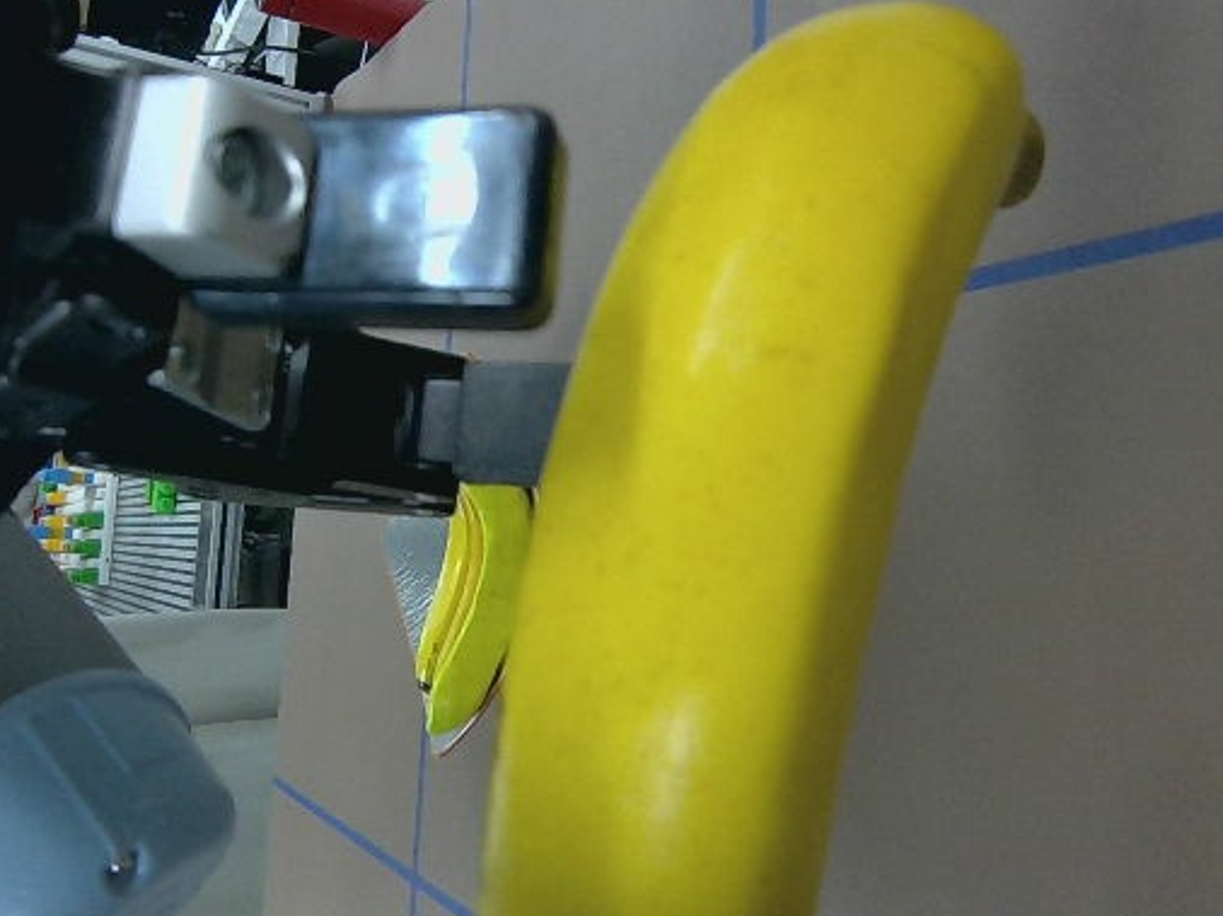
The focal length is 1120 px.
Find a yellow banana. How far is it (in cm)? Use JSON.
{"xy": [757, 356], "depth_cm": 11.1}
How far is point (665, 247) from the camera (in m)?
0.120
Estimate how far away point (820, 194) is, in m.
0.115
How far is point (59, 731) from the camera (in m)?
0.296
